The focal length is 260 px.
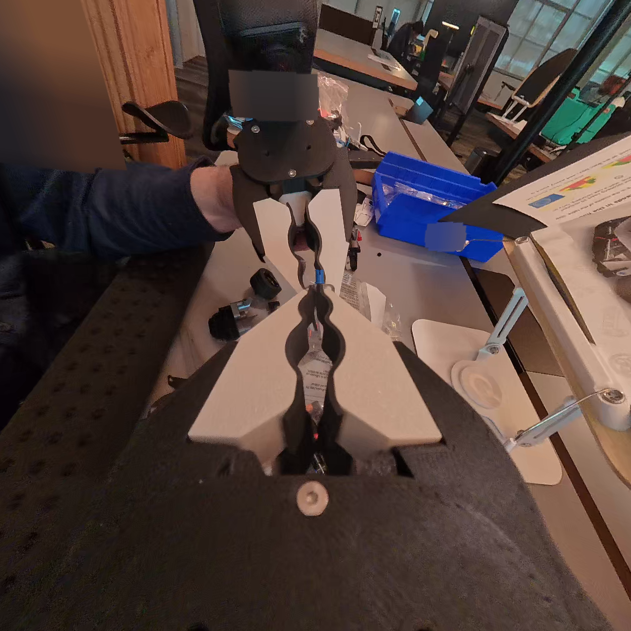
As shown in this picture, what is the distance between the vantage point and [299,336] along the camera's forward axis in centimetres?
10.1

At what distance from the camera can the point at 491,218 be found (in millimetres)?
387

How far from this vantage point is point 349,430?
0.070m

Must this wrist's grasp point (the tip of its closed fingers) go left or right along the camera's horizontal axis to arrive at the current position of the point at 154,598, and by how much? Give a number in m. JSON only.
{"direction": "left", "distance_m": 0.024}

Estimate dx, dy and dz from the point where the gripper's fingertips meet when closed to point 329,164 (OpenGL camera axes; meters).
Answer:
(0.010, 0.094, -0.039)

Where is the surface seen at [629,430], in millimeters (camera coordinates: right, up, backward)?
(214, -78, -181)

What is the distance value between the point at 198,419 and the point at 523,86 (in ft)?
11.812

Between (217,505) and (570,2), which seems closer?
(217,505)

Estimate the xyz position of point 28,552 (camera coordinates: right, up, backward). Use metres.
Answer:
(-0.195, -0.161, -0.180)

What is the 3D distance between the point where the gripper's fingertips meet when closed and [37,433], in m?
0.267

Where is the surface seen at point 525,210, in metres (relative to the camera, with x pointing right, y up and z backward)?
(0.281, 0.140, -0.354)

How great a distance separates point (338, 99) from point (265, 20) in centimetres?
91.5

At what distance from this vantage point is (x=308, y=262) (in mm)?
463

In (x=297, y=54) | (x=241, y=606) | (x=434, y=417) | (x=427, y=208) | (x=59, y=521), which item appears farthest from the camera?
(x=427, y=208)

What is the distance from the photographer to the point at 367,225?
593 mm

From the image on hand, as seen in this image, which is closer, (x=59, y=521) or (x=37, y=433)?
(x=59, y=521)

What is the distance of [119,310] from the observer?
30.5 cm

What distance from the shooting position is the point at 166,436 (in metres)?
0.064

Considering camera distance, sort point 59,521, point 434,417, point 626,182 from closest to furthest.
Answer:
1. point 434,417
2. point 59,521
3. point 626,182

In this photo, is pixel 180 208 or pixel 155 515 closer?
pixel 155 515

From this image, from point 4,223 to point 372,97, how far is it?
4.987ft

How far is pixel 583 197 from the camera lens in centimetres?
31.7

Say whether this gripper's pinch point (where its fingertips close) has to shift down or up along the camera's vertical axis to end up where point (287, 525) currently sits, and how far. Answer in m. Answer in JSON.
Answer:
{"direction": "down", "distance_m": 0.051}

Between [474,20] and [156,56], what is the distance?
21.121ft

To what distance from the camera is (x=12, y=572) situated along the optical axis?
173 mm

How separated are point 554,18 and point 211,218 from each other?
315.99 inches

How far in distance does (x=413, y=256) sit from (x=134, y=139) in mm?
579
